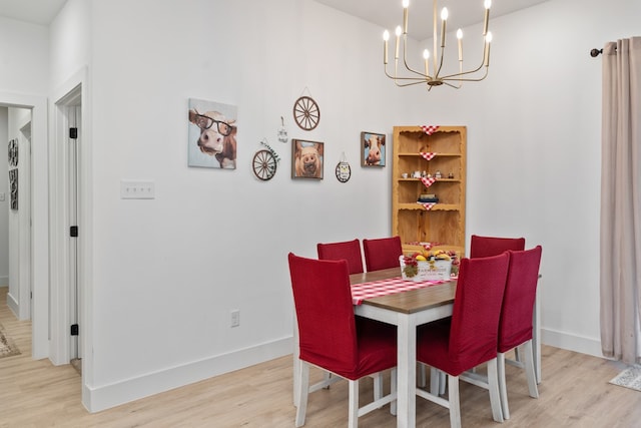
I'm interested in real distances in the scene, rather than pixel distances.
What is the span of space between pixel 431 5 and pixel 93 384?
374 centimetres

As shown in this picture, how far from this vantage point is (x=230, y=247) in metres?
3.30

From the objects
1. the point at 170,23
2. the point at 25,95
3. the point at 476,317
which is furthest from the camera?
the point at 25,95

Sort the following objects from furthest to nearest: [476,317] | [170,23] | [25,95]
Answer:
[25,95] > [170,23] > [476,317]

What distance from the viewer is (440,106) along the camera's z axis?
4.58 meters

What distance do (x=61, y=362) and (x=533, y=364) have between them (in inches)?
131

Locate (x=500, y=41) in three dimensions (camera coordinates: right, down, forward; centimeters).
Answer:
(162, -155, 414)

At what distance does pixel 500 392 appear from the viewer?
2586 mm

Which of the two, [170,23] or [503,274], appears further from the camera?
[170,23]

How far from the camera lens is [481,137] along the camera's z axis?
4316mm

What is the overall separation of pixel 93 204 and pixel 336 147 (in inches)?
80.6

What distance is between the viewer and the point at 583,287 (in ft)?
12.0

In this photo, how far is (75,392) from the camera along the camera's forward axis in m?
2.94

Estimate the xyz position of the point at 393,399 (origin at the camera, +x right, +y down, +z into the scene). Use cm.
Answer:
(37, 95, 236)

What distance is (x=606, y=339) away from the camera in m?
3.38

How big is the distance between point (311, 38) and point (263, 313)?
2.24 m

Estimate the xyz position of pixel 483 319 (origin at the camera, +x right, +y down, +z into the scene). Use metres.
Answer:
(0.82, 0.53, 2.32)

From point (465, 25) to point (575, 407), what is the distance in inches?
132

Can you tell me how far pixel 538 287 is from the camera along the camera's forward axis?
3.01m

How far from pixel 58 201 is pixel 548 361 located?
3.85 m

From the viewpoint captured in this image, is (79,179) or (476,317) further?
(79,179)

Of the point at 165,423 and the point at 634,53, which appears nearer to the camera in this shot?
the point at 165,423

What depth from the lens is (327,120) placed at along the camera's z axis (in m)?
3.94
